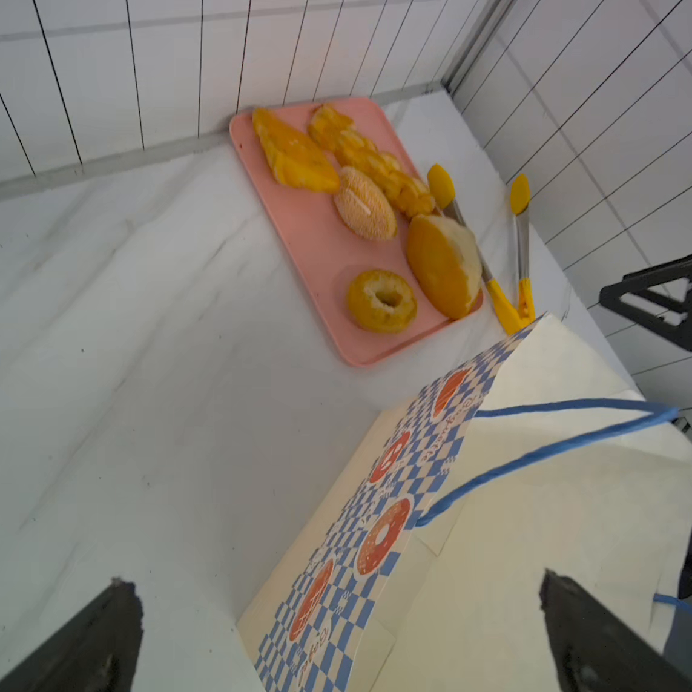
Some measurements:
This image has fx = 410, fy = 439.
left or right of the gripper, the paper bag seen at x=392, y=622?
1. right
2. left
1

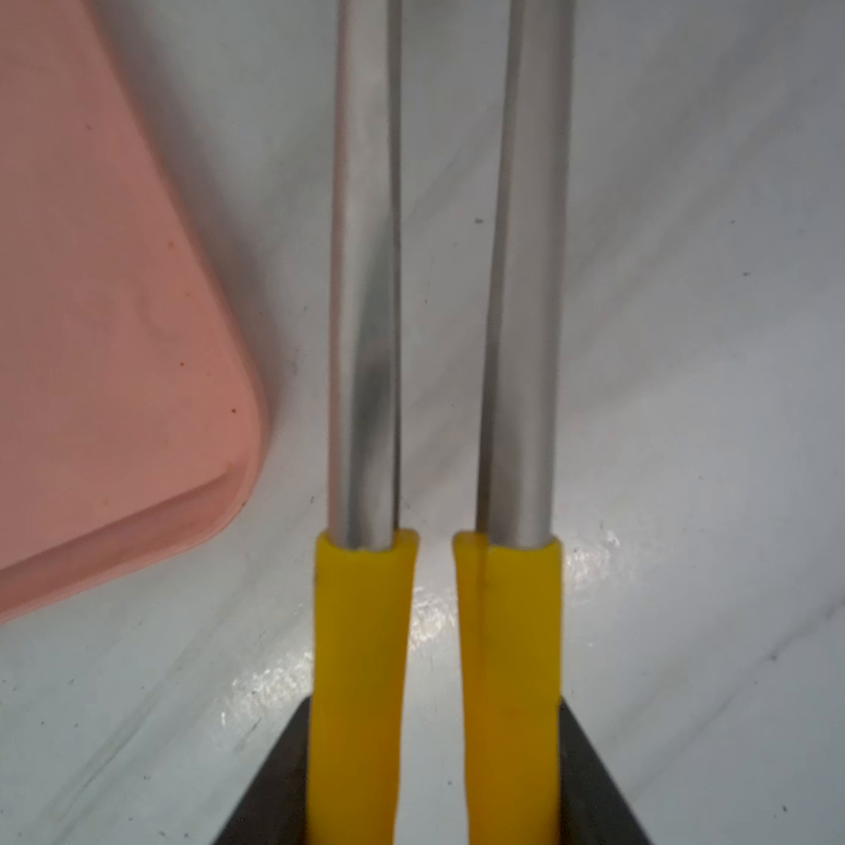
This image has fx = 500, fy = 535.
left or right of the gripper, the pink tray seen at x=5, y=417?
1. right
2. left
2

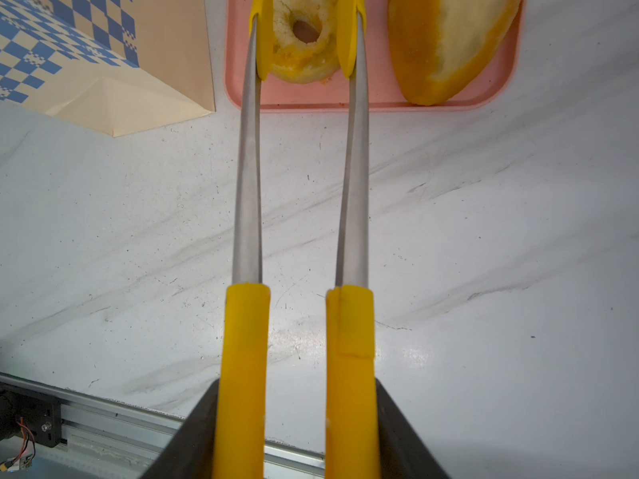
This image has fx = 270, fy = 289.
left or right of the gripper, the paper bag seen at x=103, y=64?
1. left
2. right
1

